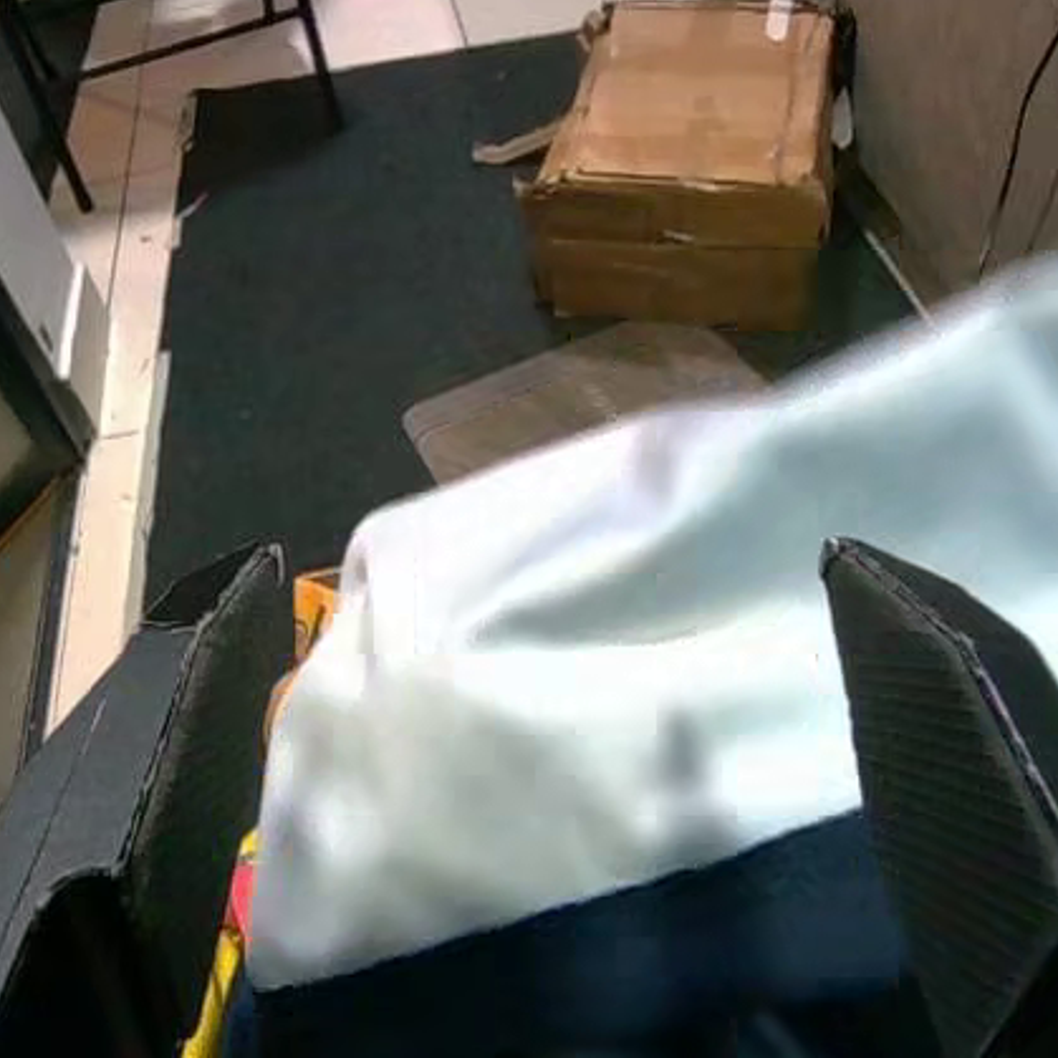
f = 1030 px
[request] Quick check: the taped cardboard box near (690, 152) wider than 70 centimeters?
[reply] nope
